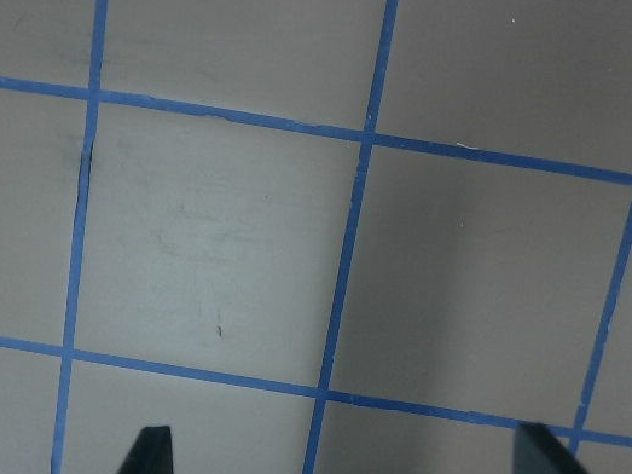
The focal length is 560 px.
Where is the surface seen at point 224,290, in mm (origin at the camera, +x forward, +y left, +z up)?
(505, 83, -49)

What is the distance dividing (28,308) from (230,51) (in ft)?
0.975

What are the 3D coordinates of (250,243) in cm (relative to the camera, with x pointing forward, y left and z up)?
(49.8, 5.8, -0.6)

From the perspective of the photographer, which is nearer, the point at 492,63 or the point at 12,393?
the point at 492,63

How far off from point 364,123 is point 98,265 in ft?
0.883

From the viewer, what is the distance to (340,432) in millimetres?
528

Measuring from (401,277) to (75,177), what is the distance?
304 mm

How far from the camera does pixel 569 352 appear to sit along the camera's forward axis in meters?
0.516

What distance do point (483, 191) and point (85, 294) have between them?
1.212ft

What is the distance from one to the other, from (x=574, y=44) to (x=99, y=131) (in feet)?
1.348

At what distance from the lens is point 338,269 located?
19.79 inches

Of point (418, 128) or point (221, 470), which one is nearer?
point (418, 128)

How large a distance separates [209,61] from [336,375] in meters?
0.302

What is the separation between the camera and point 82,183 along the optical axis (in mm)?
489

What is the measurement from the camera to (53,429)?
0.527 metres

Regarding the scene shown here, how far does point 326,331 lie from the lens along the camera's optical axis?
0.512m

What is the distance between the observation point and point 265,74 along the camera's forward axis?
0.475 m

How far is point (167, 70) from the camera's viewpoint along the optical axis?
1.555ft

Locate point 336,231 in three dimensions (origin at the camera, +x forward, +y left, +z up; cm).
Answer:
(49.7, -1.8, 0.5)

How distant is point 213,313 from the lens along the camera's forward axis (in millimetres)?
509

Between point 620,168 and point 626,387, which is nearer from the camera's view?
point 620,168
